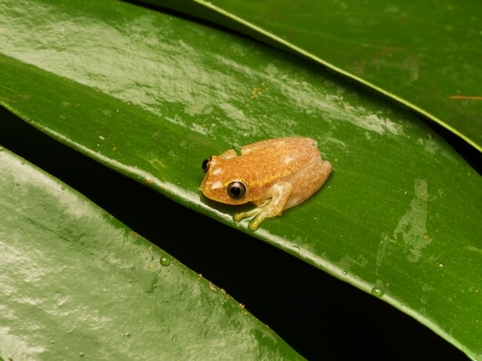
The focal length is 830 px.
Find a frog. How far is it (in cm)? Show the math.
Pixel: (265, 176)
Edge pixels: (201, 189), (331, 165)
Apparent size = √((331 − 201)² + (189 − 165)²) = 132 px
True size ≈ 2.4 cm
Distance = focal length × true size ÷ apparent size = 830 × 2.4 ÷ 132 = 15.1 cm
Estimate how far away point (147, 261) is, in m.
0.14
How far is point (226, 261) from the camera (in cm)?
16.3
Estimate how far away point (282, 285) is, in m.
0.17
